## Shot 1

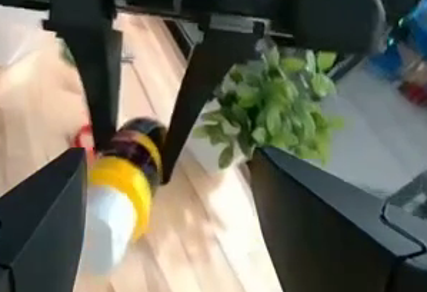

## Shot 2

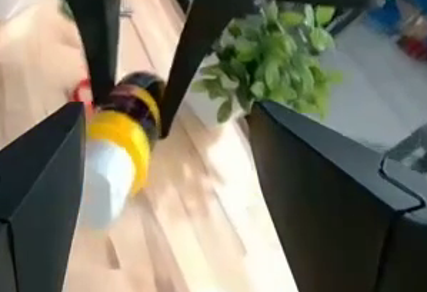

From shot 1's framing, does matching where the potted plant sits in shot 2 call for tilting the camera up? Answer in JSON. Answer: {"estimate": "no"}
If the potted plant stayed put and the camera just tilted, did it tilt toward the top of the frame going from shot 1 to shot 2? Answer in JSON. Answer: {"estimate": "no"}
